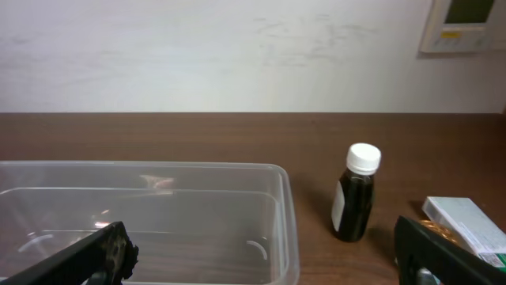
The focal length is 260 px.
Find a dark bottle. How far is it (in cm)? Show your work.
Position in the image: (356, 194)
Opposite edges: (336, 187), (373, 196)
Apparent size = √((373 - 336)² + (196 - 187)²) = 38 px
Real size ≈ 3.9 cm
Distance = focal length · real size / apparent size = 260 · 3.9 / 38 = 26.7 cm
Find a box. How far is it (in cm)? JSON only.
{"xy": [466, 222], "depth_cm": 28.4}
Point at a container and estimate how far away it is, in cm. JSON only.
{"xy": [158, 168], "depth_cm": 26.5}
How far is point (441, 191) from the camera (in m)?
0.38
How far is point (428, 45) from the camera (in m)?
0.54
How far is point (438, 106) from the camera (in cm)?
61.7
